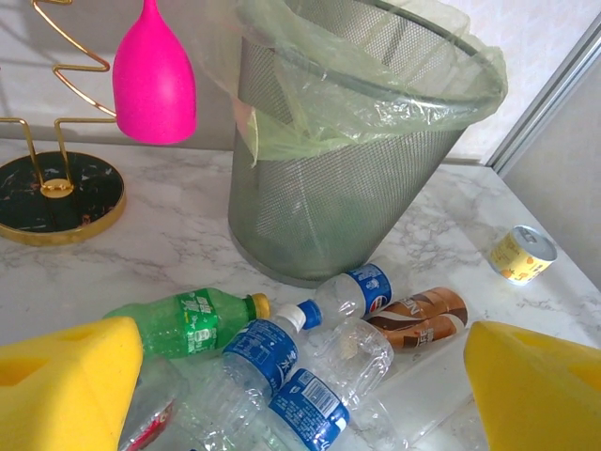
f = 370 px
### Find the distance between point (547, 287) and the small yellow can at (523, 255). (Unit: mm) Return JSON.
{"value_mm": 102}

### What's the depth to the small yellow can at (523, 255)? (Unit: mm) Return JSON.
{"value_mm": 553}

### I need the actual distance from point (274, 43) to point (225, 392), not the on-screen one. (Unit: mm) Return JSON.
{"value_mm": 288}

### From the camera's point of view, which is nearer: point (480, 256) or point (385, 349)? Return JSON.
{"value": "point (385, 349)"}

### How far is point (441, 63) from where the picture was taken? (Unit: mm) Return JSON.
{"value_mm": 425}

### Is point (274, 43) or is point (547, 287) the farther one from the camera? Return JSON.
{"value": "point (547, 287)"}

### From the camera's point of view, is point (225, 392) or point (431, 63) farther away? Return JSON.
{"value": "point (431, 63)"}

